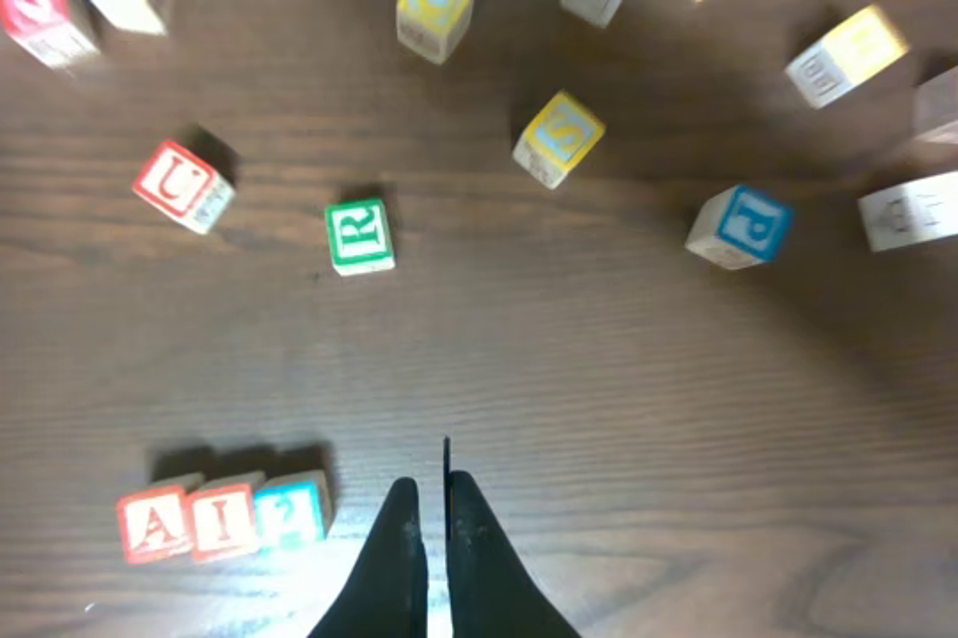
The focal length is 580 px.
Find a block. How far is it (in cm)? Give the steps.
Position in the image: (738, 231)
Endpoints: (701, 210), (779, 248)
Size in pixels = √((779 − 701)² + (248 − 210)²) = 87 px
Real size ≈ 4.1 cm
Depth = focal length × real size ÷ size in pixels = 580 × 4.1 ÷ 87 = 27.3 cm
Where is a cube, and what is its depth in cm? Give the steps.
Position in the image: (925, 211)
Endpoints: (913, 182), (926, 239)
Size in pixels = √((926 − 913)² + (239 − 182)²) = 58 px
Real size ≈ 2.9 cm
Depth = focal length × real size ÷ size in pixels = 580 × 2.9 ÷ 58 = 29.0 cm
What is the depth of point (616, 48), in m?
0.316
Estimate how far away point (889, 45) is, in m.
0.286
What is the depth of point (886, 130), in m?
0.317
